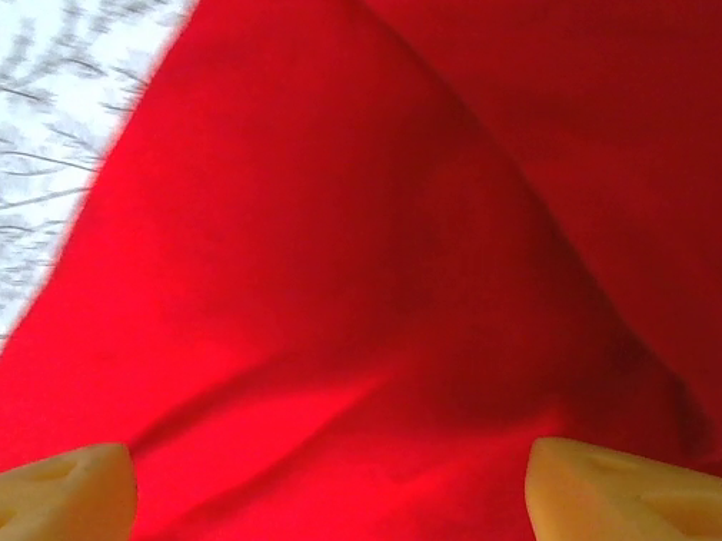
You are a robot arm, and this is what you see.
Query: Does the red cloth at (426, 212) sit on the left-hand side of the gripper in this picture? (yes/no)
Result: no
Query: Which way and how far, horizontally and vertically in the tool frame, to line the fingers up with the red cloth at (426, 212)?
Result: The alignment correction needed for the red cloth at (426, 212) in the end effector's frame is 0.023 meters right and 0.025 meters up.
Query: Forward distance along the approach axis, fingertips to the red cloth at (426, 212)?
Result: The forward offset of the red cloth at (426, 212) from the gripper's fingertips along the gripper's pointing direction is 0.053 meters.
